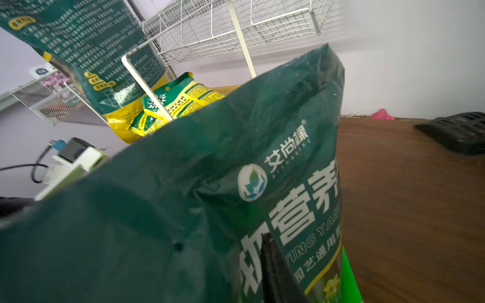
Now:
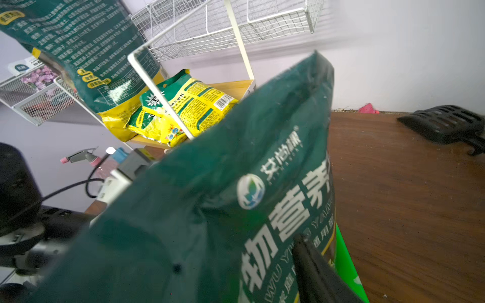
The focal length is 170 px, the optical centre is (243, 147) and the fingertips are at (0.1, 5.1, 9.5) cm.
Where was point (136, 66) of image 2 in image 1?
[129, 67]
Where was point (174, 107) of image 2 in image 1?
[173, 110]
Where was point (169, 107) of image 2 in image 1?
[165, 111]
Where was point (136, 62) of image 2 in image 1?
[128, 63]
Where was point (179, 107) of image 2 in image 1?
[178, 110]
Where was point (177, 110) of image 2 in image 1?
[176, 113]
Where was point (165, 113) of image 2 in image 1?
[164, 116]
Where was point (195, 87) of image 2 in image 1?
[196, 90]
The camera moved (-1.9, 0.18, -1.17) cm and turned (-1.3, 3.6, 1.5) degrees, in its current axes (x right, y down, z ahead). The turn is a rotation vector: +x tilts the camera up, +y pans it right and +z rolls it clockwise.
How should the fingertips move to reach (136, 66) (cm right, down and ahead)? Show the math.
In image 1: (129, 67)
Lens distortion: small
Without the rotation = (129, 67) rotated by (1.3, -3.6, -1.5) degrees = (109, 62)
Parallax in x = 109 - 136 = -27 px
Pixels from centre = 109 - 243 = -134 px
Depth = (focal length · move right - pixels from centre · move ahead) / parallax = (170 · (-1.9) - (-134) · (-1.17)) / (-27) = (-323 - 156.78) / (-27) = -479.78 / (-27) = 17.8 cm
Right of the camera ≈ -11.3 cm
Down from the camera ≈ -7.9 cm
From the fingertips = (right, down, depth) - fingertips = (-11.3, -7.9, 17.8) - (0.1, 5.1, 9.5) = (-11.4, -13.0, 8.3) cm
Would the fingertips close on that exact spot? no
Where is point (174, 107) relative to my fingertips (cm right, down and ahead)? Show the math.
In image 1: (173, 110)
Lens distortion: small
Without the rotation = (173, 110) rotated by (1.3, -3.6, -1.5) degrees = (159, 107)
Parallax in x = 159 - 174 = -15 px
Pixels from centre = 159 - 243 = -84 px
Depth = (focal length · move right - pixels from centre · move ahead) / parallax = (170 · (-1.9) - (-84) · (-1.17)) / (-15) = (-323 - 98.28) / (-15) = -421.28 / (-15) = 28.1 cm
Right of the camera ≈ -11.5 cm
Down from the camera ≈ -6.1 cm
From the fingertips = (right, down, depth) - fingertips = (-11.5, -6.1, 28.1) - (0.1, 5.1, 9.5) = (-11.6, -11.2, 18.6) cm
Would the fingertips close on that exact spot? no
